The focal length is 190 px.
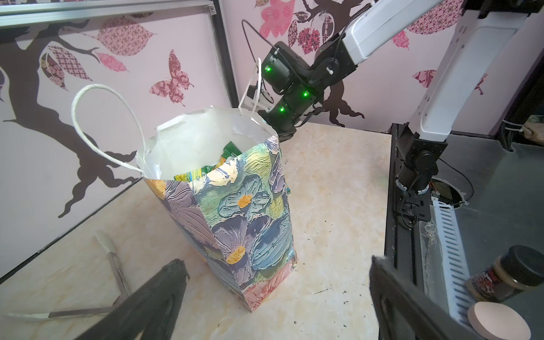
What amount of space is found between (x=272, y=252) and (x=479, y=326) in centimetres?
30.5

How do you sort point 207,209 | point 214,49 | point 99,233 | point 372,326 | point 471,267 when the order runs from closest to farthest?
1. point 207,209
2. point 372,326
3. point 471,267
4. point 99,233
5. point 214,49

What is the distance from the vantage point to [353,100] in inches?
29.12

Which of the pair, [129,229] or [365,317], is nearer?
[365,317]

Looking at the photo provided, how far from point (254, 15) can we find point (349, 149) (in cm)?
59.8

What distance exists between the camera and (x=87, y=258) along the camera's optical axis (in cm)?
42.4

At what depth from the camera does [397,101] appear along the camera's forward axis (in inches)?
26.53

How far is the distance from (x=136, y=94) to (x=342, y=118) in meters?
0.757

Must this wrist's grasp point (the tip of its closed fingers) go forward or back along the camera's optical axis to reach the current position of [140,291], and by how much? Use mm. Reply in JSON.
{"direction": "back", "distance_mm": 24}

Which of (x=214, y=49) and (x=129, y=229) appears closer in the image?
(x=129, y=229)

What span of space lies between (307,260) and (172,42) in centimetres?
78.9

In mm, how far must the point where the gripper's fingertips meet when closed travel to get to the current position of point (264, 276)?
236

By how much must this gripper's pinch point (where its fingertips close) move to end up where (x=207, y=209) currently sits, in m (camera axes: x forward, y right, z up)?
(0.103, -0.069, 0.005)

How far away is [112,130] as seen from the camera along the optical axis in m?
0.572

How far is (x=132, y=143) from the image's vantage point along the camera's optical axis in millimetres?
625

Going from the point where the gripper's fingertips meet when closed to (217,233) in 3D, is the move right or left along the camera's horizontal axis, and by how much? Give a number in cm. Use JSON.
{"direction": "left", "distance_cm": 6.5}

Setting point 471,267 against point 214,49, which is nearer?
point 471,267

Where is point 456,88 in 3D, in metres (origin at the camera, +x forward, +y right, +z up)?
(0.318, 0.304, 0.114)

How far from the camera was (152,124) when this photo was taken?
67.5cm

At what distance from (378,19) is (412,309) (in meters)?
0.351

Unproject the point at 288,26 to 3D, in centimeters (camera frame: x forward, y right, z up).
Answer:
(69.9, 4.6, 46.5)

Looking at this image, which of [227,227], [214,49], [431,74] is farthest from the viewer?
[214,49]

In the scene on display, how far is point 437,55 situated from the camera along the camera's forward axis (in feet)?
1.845

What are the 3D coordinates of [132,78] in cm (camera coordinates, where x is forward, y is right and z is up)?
(59.6, -45.0, 24.4)

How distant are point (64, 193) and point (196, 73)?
0.567m

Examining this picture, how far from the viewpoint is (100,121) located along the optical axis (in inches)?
21.46

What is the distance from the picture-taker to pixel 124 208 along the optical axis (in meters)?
0.530
